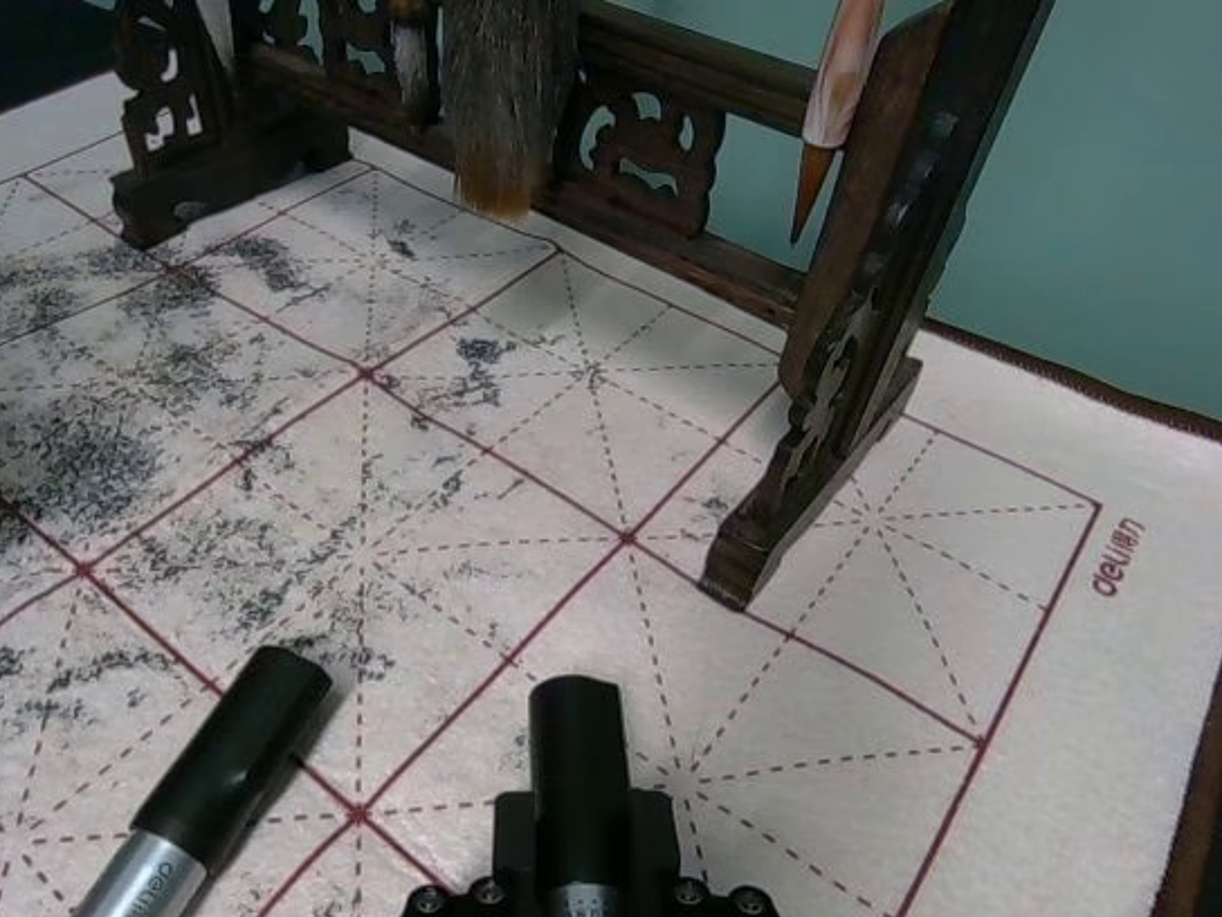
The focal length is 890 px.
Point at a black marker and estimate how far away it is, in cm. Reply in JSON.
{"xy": [203, 803], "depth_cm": 16.7}
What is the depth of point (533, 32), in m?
0.193
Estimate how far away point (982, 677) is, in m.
0.210
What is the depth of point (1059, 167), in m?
0.259
